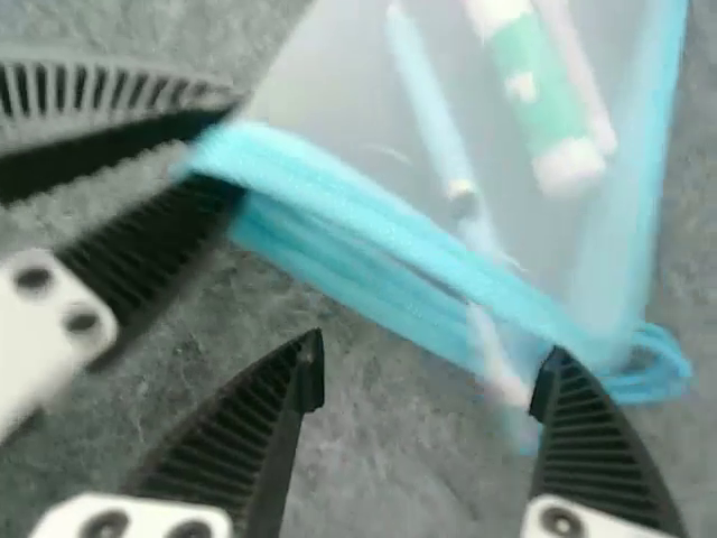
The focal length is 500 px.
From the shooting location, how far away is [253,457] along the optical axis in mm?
89

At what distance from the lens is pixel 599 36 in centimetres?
22.7

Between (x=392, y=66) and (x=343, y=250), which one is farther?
(x=392, y=66)

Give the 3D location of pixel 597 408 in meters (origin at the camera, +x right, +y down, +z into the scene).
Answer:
(0.046, 0.028, 0.103)

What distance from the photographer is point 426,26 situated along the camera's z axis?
214 mm

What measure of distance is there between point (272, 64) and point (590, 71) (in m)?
0.140

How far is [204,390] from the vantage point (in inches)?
8.32

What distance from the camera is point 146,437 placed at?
0.686ft

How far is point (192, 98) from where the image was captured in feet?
0.423

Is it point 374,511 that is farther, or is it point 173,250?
point 374,511

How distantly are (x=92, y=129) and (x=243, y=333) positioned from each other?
0.387 ft

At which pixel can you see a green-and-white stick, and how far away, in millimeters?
(537, 94), 216 millimeters

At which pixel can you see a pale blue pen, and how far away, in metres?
(431, 124), 0.210 metres

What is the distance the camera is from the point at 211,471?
84 millimetres

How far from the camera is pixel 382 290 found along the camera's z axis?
0.178 m

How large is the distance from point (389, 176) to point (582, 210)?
88 millimetres

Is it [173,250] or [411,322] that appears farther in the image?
[411,322]

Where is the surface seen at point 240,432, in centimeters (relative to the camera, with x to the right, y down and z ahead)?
(-2.4, 3.0, 9.4)
